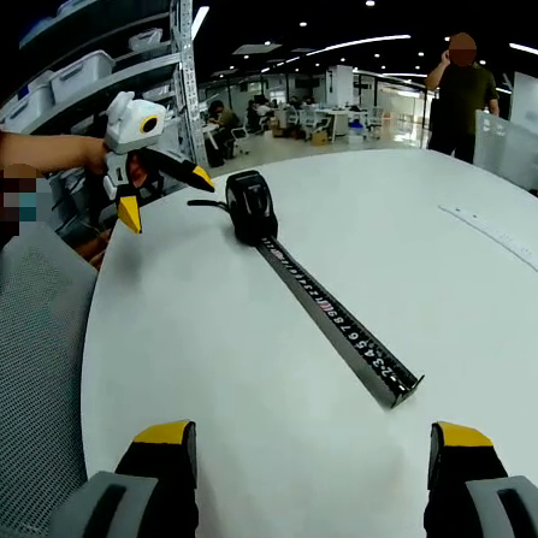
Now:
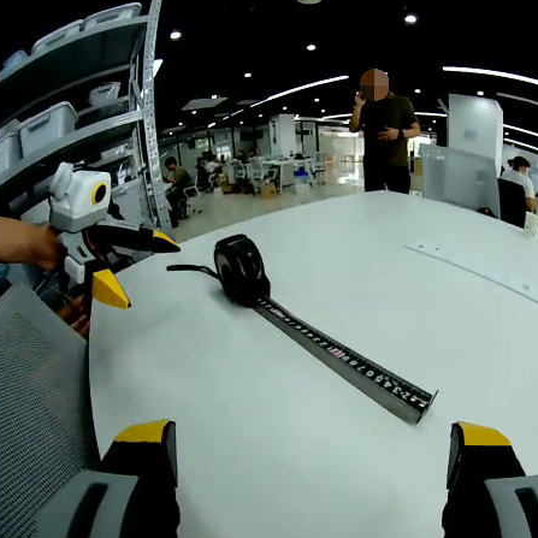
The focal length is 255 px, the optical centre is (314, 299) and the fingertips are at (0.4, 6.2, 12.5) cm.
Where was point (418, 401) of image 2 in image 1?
[398, 383]
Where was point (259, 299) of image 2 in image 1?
[264, 238]
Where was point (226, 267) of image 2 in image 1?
[234, 203]
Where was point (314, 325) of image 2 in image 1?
[310, 272]
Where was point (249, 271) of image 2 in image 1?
[254, 208]
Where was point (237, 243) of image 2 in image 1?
[246, 179]
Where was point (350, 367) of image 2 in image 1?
[334, 325]
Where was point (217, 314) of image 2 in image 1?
[222, 249]
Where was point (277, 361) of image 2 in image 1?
[268, 306]
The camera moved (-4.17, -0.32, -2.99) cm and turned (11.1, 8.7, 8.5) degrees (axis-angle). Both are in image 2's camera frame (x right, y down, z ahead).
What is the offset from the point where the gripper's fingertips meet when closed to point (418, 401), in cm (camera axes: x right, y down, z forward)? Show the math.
Match in image 1: (398, 383)
Lens distortion: too large to triangulate
Depth by eye ≈ 18.6 cm
Right of the camera ≈ 8.6 cm
Down from the camera ≈ 8.4 cm
From the fingertips = (right, down, depth) − fingertips = (8.6, 8.4, 18.6) − (0.4, 6.2, 12.5) = (8.2, 2.2, 6.1) cm
Between the fingers? no
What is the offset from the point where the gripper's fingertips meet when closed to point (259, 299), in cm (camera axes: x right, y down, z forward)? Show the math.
Match in image 1: (264, 238)
Lens distortion: small
Corrected for the turn = (264, 238) rotated by (-11.1, -8.7, -8.5) degrees = (219, 298)
Disparity in x = 219 − 259 = -40 px
Pixels from centre = 219 − 314 = -95 px
Depth = (focal length × move right − pixels from centre × move ahead) ÷ disparity = (255 × (-4.17) − (-95) × (-2.99)) ÷ (-40) = (-1063.35 − 284.05) ÷ (-40) = -1347.4 ÷ (-40) = 33.7 cm
Right of the camera = (x − centre x) × depth ÷ focal length = (259 − 314) × 33.7 ÷ 255 = -7.3 cm
Down from the camera = (y − centre y) × depth ÷ focal length = (299 − 299) × 33.7 ÷ 255 = 0.0 cm
From the fingertips = (right, down, depth) − fingertips = (-7.3, 0.0, 33.7) − (0.4, 6.2, 12.5) = (-7.7, -6.2, 21.2) cm
Between the fingers? no
